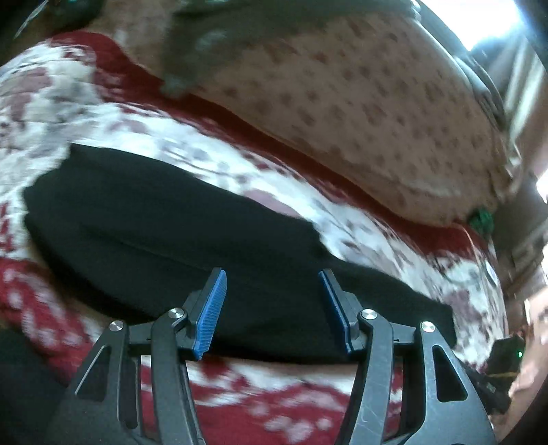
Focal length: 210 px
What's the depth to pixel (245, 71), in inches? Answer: Pixel (245, 71) sits about 13.8 in away.
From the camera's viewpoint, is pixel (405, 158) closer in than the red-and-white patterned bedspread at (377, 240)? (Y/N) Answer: N
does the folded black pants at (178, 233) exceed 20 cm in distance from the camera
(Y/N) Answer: N
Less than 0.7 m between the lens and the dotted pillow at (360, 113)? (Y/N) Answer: Y
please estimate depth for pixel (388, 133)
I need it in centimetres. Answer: Pixel (388, 133) sits about 41.6 cm away.
